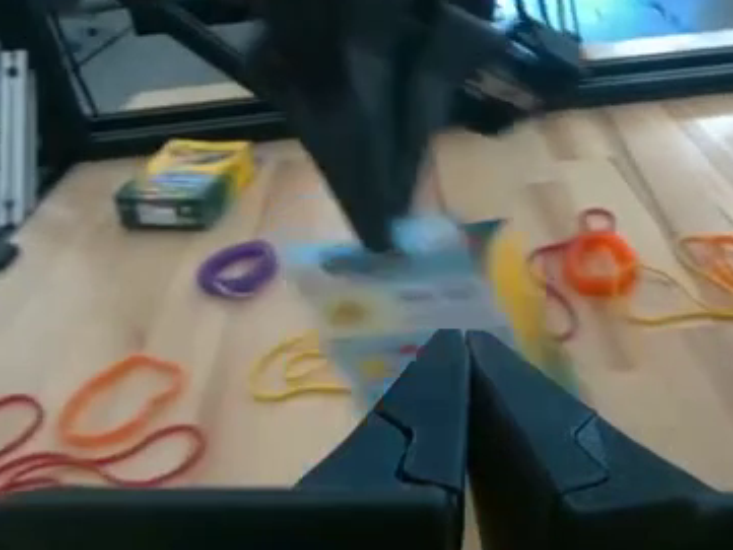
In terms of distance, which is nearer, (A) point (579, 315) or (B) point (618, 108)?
(A) point (579, 315)

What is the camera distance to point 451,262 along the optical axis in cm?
18.1

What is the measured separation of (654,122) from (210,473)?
1.484 feet

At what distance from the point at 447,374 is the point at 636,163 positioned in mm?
462

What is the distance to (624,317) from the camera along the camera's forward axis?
13.92 inches

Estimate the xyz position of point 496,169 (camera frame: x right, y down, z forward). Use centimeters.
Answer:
(10.3, -8.3, 51.0)

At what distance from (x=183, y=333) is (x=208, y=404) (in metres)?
0.066

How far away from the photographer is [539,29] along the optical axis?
9.29 inches

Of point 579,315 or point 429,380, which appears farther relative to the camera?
point 579,315

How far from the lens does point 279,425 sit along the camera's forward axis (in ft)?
1.075

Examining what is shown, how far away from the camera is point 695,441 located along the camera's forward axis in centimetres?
28.3

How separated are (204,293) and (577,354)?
0.232 meters

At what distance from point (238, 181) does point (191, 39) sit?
0.140 meters

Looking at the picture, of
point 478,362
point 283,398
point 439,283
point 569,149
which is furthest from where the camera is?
point 569,149

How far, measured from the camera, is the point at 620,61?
62.6cm

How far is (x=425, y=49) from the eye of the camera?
0.200 m

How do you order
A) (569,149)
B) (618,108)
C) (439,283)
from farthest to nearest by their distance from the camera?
(618,108), (569,149), (439,283)

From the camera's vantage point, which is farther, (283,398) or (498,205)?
(498,205)

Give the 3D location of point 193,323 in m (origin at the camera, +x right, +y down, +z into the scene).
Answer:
(-0.102, 0.029, 0.402)

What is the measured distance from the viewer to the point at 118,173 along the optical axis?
23.61 inches

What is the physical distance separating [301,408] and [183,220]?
0.216m

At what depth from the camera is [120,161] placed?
621mm

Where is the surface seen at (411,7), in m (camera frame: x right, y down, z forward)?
(0.014, -0.084, 0.202)
